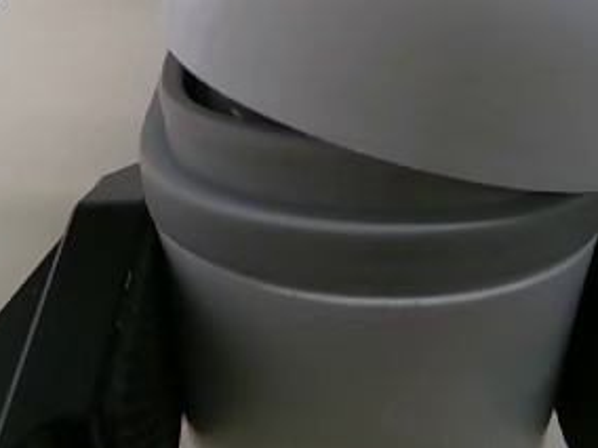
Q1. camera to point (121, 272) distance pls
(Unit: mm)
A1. 70 millimetres

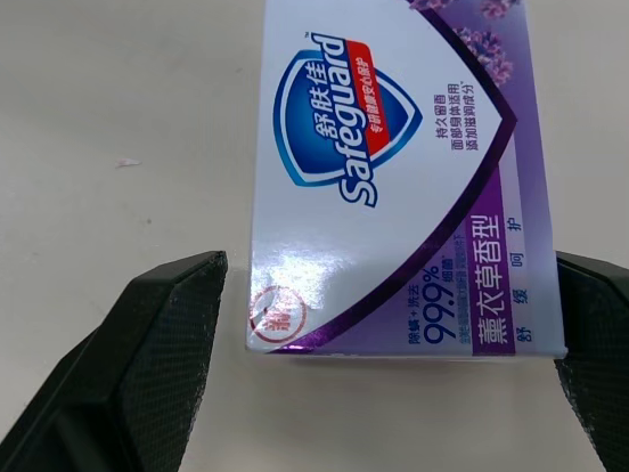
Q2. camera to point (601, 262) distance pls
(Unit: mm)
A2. 81 millimetres

